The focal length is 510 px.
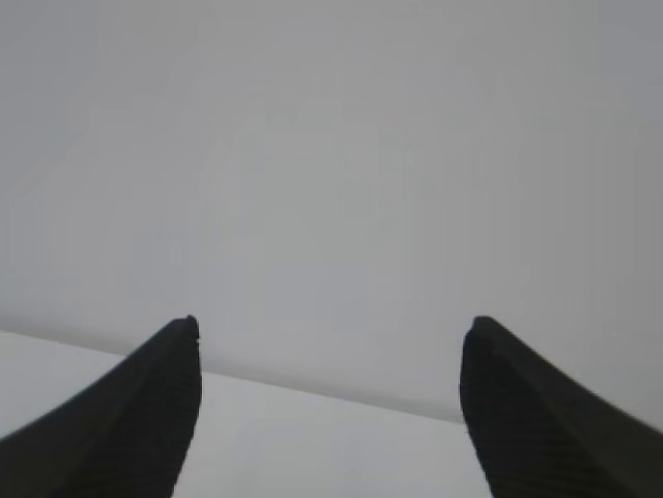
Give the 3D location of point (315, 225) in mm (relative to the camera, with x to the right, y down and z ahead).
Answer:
(-15, -3, 407)

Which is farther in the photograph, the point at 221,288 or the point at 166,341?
the point at 221,288

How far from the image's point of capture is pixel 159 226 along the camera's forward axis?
42.1cm

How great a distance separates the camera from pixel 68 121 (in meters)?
0.390

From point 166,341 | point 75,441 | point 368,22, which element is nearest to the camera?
point 75,441

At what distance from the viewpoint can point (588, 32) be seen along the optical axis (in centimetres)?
33.4

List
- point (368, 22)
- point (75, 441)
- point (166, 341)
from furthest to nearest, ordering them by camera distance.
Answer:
point (368, 22) > point (166, 341) > point (75, 441)

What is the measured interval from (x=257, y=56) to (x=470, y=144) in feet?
0.540

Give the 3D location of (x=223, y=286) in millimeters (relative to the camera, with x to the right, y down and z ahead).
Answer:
(-95, 49, 436)

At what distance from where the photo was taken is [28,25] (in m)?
0.361

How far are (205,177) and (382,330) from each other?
0.196m

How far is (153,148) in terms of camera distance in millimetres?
393

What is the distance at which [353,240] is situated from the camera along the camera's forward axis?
40.9cm

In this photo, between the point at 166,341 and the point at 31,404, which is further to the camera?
the point at 31,404

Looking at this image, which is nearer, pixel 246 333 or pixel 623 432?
pixel 623 432

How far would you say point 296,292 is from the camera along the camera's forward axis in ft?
1.415

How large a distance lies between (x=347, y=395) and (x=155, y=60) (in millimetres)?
323

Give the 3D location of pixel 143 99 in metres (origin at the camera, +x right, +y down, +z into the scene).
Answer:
(-0.140, -0.096, 0.377)

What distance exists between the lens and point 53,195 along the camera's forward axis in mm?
417

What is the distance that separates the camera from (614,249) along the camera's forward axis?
39.3cm

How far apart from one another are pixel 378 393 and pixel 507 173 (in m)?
0.227

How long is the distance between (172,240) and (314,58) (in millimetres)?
189

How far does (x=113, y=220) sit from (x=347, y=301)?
0.206 meters
